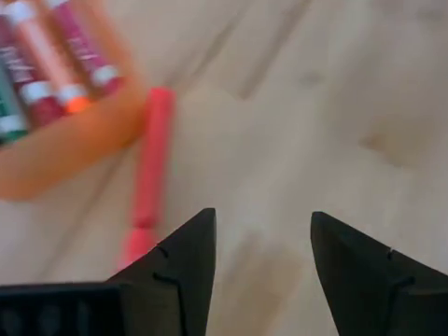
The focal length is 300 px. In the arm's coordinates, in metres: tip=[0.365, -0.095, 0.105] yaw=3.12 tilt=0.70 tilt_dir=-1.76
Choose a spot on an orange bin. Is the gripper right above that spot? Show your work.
Orange bin: at (27, 163)
Going straight down, the gripper lands at: (235, 247)
Gap right in the picture ≈ -0.120 m
Gap up in the picture ≈ 0.040 m
Picture right, in the arm's axes = (cos(yaw), sin(yaw)) = (cos(3.12), sin(3.12)) = (-1.000, 0.022)
Picture up, in the arm's axes = (-sin(yaw), cos(yaw)) = (-0.022, -1.000)
Move = gap right × picture right + gap up × picture up = -0.120 × (-1.000, 0.022) + 0.040 × (-0.022, -1.000) = (0.119, -0.043) m
New position = tip + move = (0.365, -0.095) + (0.119, -0.043) = (0.484, -0.138) m
Length of the move = √(0.119² + (-0.043)²) = 0.127 m
Lined up (within 0.02 m)? 0.127 ≥ 0.02, so no
